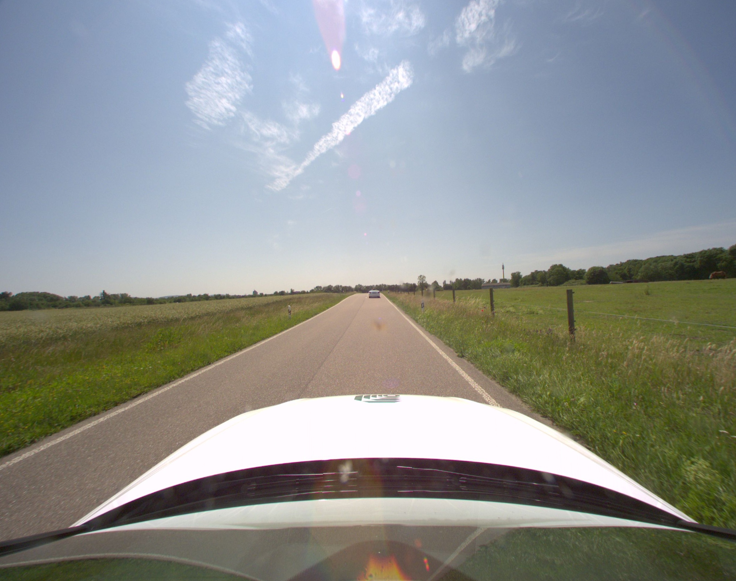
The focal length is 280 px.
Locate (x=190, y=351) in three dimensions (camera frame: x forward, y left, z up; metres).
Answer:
(7.14, 4.49, -1.53)

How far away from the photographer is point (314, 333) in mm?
10469

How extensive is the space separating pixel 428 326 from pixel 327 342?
161 inches

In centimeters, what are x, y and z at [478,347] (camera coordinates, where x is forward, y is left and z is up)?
(607, -243, -124)

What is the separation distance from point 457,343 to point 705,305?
45.3 feet

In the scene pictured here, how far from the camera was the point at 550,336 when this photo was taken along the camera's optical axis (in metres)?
6.36

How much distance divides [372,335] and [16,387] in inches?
293

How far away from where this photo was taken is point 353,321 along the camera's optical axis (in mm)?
13496

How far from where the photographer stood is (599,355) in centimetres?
479

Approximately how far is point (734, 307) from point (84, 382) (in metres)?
20.9

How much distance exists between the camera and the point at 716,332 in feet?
22.9

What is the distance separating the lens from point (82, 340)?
9.13m

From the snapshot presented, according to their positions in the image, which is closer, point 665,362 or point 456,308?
point 665,362

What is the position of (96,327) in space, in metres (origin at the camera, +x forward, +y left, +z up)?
(10.94, 10.45, -1.43)

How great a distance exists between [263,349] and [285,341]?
115cm

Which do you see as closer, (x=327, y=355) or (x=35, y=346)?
(x=327, y=355)

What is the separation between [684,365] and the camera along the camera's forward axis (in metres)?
3.84

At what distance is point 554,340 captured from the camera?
620cm

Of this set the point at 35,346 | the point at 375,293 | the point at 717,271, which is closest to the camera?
the point at 35,346

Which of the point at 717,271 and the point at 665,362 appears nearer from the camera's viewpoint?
the point at 665,362

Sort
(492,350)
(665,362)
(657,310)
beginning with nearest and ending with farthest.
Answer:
(665,362), (492,350), (657,310)

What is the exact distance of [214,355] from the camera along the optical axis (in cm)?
717

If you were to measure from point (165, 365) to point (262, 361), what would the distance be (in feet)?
6.26
